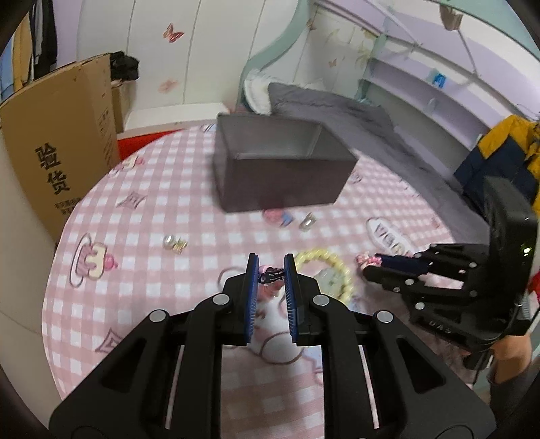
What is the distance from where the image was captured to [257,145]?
0.264 metres

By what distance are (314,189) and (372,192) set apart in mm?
136

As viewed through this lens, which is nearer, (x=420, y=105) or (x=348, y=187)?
(x=348, y=187)

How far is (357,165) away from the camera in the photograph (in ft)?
1.142

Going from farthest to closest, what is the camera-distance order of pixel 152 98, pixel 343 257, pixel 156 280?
pixel 152 98
pixel 343 257
pixel 156 280

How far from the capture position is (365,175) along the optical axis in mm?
328

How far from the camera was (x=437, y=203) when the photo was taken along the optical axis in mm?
748

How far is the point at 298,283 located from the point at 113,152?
96.5cm

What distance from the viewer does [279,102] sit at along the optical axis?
3.567 feet

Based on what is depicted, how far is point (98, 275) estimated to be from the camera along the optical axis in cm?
12.2

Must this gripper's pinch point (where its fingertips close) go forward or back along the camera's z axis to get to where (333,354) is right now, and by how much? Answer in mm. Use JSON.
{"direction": "back", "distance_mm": 84}

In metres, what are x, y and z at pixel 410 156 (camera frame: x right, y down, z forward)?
(0.853, -0.315, 1.046)

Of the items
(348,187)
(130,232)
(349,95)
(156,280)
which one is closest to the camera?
(156,280)

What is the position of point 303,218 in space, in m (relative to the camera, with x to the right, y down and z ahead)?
(0.035, 0.012, 0.223)

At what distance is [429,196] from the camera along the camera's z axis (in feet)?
2.543

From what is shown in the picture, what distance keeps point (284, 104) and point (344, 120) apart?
14.96 inches

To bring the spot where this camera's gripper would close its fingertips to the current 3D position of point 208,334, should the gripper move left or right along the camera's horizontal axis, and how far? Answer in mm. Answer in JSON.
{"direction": "left", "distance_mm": 20}

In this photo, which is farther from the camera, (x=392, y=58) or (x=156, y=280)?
(x=392, y=58)

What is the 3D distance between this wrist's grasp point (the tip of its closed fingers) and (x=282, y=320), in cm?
5.2

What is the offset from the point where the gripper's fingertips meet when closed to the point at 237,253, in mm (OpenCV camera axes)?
(-29, 5, 45)

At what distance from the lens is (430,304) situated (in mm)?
108

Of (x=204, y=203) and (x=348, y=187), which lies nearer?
(x=204, y=203)

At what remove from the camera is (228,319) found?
6.7cm

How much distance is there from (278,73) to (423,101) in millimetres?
1120

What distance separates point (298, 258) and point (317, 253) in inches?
0.85

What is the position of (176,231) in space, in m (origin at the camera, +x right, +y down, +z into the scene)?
(-0.086, 0.021, 0.175)

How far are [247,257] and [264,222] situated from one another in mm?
45
